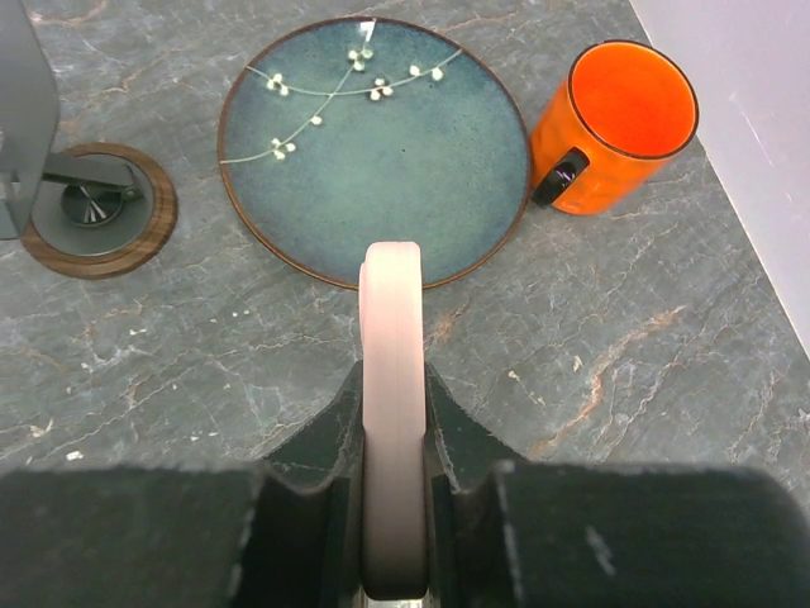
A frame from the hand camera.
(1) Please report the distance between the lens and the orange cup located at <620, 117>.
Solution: It's 33.9 centimeters away.
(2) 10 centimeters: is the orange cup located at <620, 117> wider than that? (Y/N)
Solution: N
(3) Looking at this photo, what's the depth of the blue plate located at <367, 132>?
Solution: 35.4 centimeters, roughly.
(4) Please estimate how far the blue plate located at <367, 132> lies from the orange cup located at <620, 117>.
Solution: It's about 17.6 centimeters.
